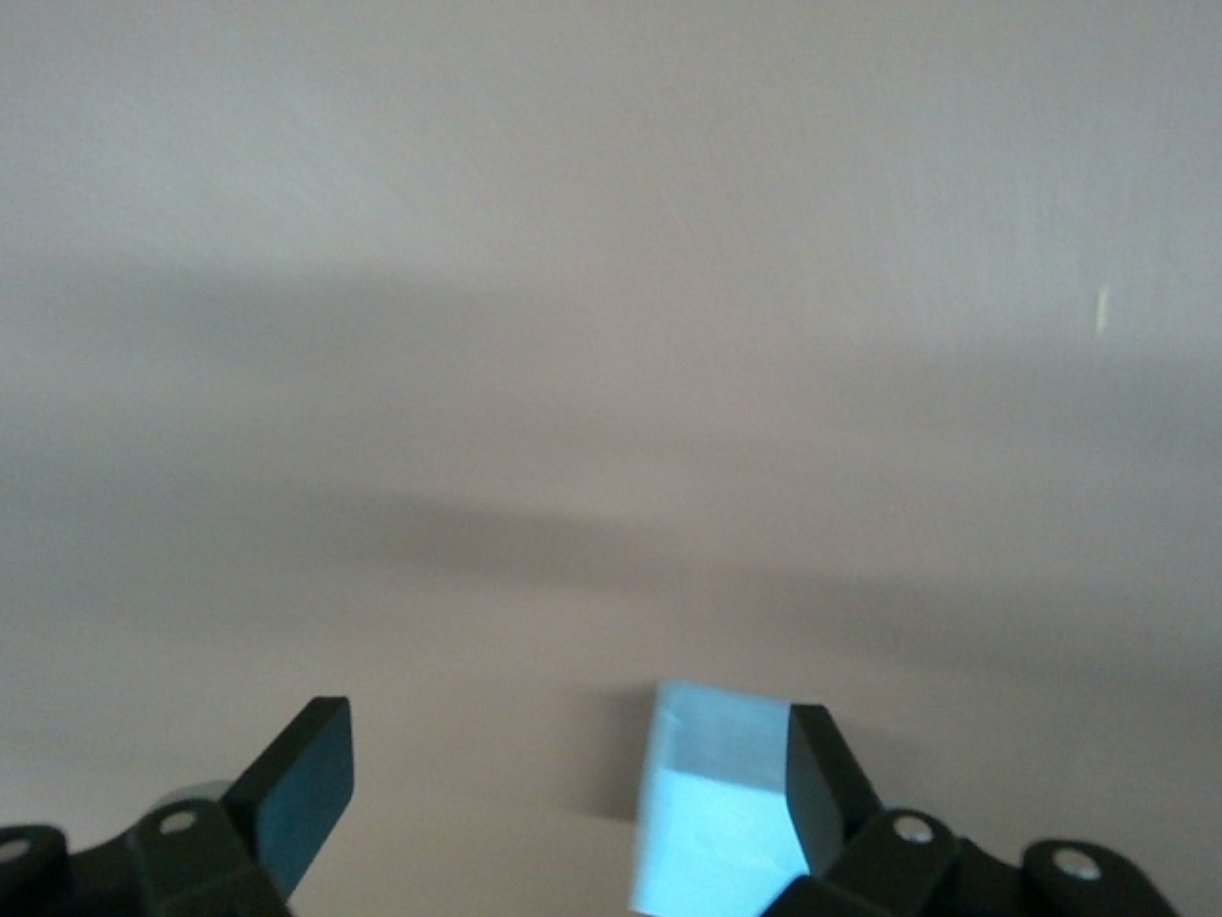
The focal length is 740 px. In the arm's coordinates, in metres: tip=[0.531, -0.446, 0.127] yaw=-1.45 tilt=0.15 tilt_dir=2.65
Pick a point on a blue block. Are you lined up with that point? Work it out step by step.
Blue block: at (711, 810)
Where the gripper would land: (617, 565)
Offset right in the picture: about 0.036 m
Offset up in the picture: about -0.100 m
Picture right, in the arm's axes = (cos(yaw), sin(yaw)) = (cos(-1.45), sin(-1.45)) = (0.121, -0.993)
Picture up, in the arm's axes = (-sin(yaw), cos(yaw)) = (0.993, 0.121)
Move = offset right * picture right + offset up * picture up = 0.036 * (0.121, -0.993) + (-0.100) * (0.993, 0.121) = (-0.095, -0.048) m
Goal = tip + move = (0.531, -0.446) + (-0.095, -0.048) = (0.436, -0.494) m
Distance to move = sqrt((-0.095)^2 + (-0.048)^2) = 0.106 m
Lined up (within 0.02 m)? 0.106 >= 0.02, so no
